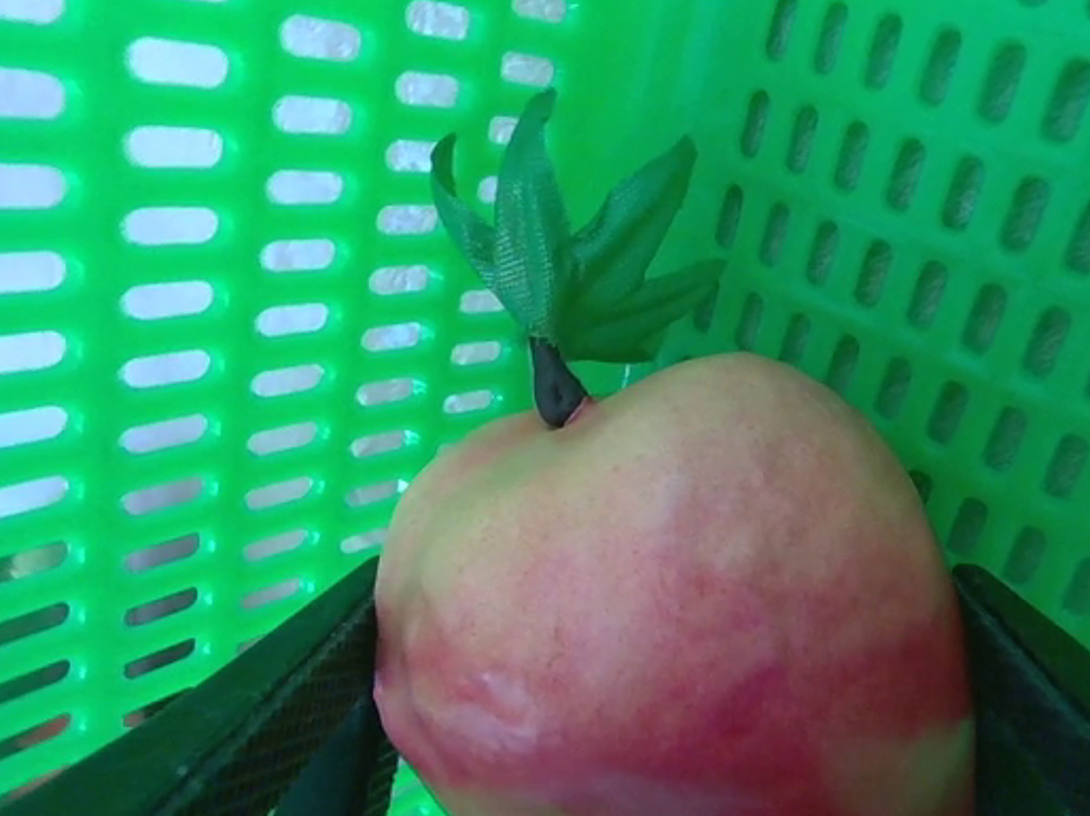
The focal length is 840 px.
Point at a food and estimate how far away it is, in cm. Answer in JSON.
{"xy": [669, 615], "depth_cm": 7.1}
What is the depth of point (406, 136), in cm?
9.2
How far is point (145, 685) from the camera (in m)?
0.098
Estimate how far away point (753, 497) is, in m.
0.075
